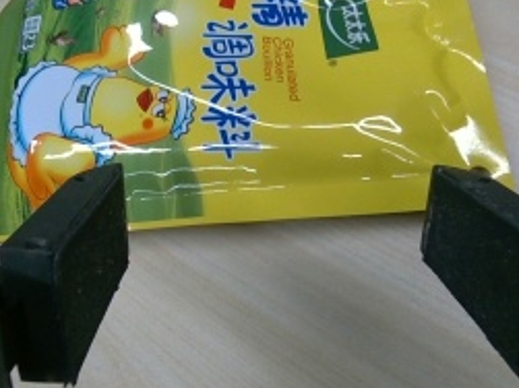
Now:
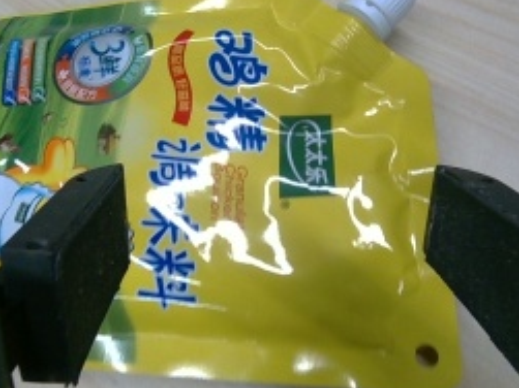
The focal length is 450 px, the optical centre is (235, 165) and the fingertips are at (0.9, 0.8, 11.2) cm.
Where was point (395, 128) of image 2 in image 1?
out of view
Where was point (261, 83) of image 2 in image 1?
out of view
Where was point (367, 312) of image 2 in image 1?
[419, 143]
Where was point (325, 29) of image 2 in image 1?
out of view
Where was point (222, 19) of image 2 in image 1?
out of view
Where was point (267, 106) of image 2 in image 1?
out of view
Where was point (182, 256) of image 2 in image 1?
[243, 110]
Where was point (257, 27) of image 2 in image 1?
out of view
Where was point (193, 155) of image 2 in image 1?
[241, 32]
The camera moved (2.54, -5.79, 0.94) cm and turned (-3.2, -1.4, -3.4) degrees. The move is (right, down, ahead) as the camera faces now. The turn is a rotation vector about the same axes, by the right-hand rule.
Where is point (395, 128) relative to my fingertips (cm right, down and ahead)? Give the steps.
Same point in image 1: out of view, so can't triangulate
Depth ≈ 15.6 cm
Right of the camera = (x − centre x) × depth / focal length = (395 − 235) × 15.6 / 450 = 5.5 cm
Down from the camera = (y − centre y) × depth / focal length = (128 − 165) × 15.6 / 450 = -1.3 cm
Offset = (right, down, depth) − fingertips = (5.5, -1.3, 15.6) − (0.9, 0.8, 11.2) = (4.6, -2.1, 4.4) cm
Between the fingers? no
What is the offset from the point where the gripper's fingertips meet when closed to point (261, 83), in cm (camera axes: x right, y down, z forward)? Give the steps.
Same point in image 1: out of view, so can't triangulate
Depth ≈ 16.6 cm
Right of the camera = (x − centre x) × depth / focal length = (261 − 235) × 16.6 / 450 = 1.0 cm
Down from the camera = (y − centre y) × depth / focal length = (83 − 165) × 16.6 / 450 = -3.0 cm
Offset = (right, down, depth) − fingertips = (1.0, -3.0, 16.6) − (0.9, 0.8, 11.2) = (0.1, -3.8, 5.4) cm
Between the fingers? no
